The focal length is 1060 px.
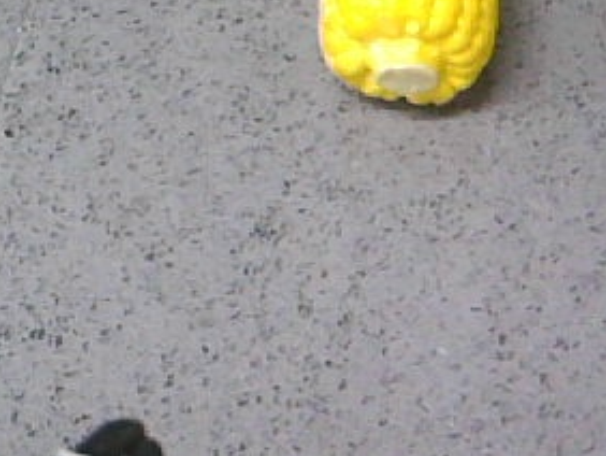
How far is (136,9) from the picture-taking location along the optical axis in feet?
1.117

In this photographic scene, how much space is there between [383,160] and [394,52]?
0.035 meters

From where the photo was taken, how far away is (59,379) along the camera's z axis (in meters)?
0.281

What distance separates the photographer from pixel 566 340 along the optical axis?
10.68 inches

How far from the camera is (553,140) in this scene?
30.2cm

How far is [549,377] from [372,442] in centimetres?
4.8

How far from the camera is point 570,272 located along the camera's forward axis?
0.921 ft

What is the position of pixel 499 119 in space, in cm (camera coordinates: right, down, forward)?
(5.8, -3.2, 30.7)

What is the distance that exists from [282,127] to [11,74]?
0.085 meters

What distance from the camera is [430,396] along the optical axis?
0.879ft

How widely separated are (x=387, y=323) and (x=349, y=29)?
0.080 m

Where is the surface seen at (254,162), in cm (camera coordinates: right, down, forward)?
(-1.4, -1.9, 30.8)

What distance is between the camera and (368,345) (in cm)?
27.7

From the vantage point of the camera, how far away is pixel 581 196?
0.956 ft

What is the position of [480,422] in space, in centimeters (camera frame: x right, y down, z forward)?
(4.4, 4.9, 26.3)

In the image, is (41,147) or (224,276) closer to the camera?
(224,276)

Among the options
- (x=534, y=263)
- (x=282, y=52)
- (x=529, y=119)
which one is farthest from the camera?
(x=282, y=52)

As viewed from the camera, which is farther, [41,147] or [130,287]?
[41,147]

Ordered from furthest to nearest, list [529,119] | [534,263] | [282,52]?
[282,52]
[529,119]
[534,263]

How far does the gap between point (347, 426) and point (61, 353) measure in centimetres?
7.7

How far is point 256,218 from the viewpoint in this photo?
0.299 metres

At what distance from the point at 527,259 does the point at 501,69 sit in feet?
0.214
